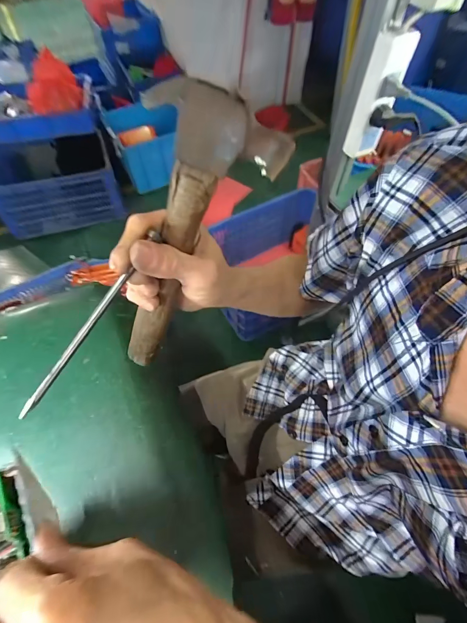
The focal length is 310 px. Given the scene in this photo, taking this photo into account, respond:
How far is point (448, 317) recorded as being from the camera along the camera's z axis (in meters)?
0.191

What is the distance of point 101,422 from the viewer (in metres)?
0.434

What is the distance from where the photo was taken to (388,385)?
26.0cm

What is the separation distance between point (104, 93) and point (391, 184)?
262.2cm

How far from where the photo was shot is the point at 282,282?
0.397 metres

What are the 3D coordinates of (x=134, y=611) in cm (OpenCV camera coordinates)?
(-4.6, 13.8, 14.1)

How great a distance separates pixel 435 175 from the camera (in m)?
0.241

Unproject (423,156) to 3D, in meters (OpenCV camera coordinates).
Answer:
(0.159, -0.130, 0.256)

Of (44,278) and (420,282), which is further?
(44,278)

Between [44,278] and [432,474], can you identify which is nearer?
[432,474]

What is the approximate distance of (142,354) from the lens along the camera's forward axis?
31.4cm

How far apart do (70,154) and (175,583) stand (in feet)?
6.922

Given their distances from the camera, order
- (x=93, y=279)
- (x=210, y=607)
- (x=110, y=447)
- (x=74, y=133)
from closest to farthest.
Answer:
(x=210, y=607) → (x=110, y=447) → (x=93, y=279) → (x=74, y=133)

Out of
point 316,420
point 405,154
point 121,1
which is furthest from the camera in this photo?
point 121,1

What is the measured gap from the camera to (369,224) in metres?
0.287

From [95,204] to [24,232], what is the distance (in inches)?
15.54

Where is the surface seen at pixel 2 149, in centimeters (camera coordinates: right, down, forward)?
(-120.1, -84.2, 159.8)

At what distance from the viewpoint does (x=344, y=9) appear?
6.187 ft

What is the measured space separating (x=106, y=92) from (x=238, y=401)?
8.061ft

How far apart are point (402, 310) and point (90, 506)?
41.1cm

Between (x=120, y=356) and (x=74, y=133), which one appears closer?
(x=120, y=356)

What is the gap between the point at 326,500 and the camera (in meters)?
0.447

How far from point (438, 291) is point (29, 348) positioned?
56.6cm
